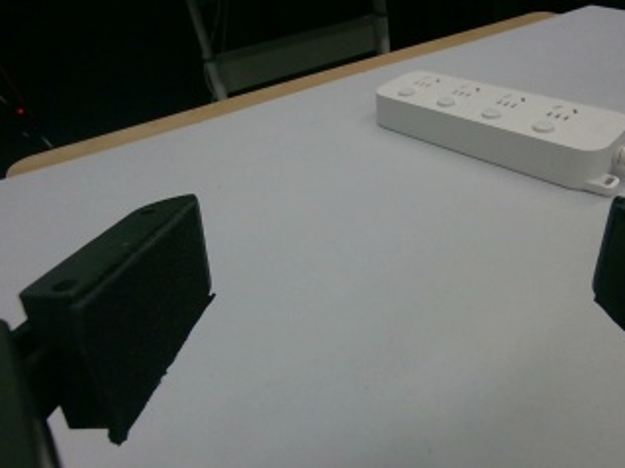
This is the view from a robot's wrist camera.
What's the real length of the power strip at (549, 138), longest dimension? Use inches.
7.8 in

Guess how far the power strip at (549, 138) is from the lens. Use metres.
0.295 m

